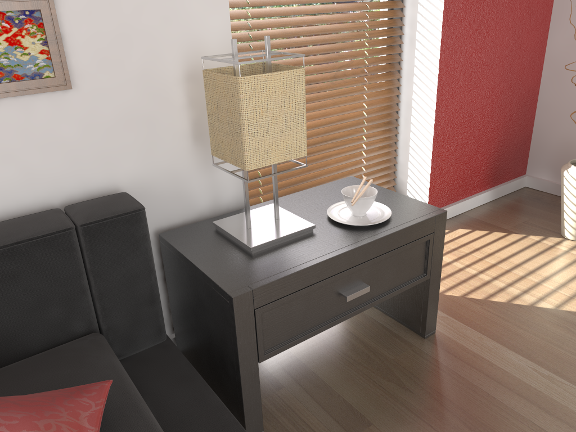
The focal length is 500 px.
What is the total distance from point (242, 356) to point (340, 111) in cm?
121

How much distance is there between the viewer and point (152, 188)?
134cm

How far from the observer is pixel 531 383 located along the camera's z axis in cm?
137

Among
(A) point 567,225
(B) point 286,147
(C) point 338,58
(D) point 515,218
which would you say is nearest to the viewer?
(B) point 286,147

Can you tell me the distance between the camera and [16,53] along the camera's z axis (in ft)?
3.49

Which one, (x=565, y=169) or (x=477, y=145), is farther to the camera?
(x=477, y=145)

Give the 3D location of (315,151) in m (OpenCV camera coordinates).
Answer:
(0.11, -0.26, 2.00)

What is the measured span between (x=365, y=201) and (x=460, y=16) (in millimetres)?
1117

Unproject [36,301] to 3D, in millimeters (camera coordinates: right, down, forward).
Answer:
(-537, 183, 1065)

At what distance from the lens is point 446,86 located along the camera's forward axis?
2.08 metres

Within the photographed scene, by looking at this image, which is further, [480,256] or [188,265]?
[480,256]

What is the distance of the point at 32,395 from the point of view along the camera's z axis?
844mm

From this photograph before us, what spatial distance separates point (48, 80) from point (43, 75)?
0.01 meters

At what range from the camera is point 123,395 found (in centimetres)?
96

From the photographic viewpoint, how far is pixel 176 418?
3.46 feet

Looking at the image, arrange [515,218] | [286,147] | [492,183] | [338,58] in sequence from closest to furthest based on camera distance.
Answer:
1. [286,147]
2. [338,58]
3. [515,218]
4. [492,183]

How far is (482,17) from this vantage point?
208cm

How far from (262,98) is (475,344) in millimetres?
997

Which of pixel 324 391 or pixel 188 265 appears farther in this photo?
pixel 324 391

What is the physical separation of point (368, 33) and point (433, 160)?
0.61 metres

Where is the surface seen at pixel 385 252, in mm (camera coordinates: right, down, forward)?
(255, 95, 1303)

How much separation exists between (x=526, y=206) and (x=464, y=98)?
679 millimetres

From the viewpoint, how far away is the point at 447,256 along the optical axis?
2.03 metres
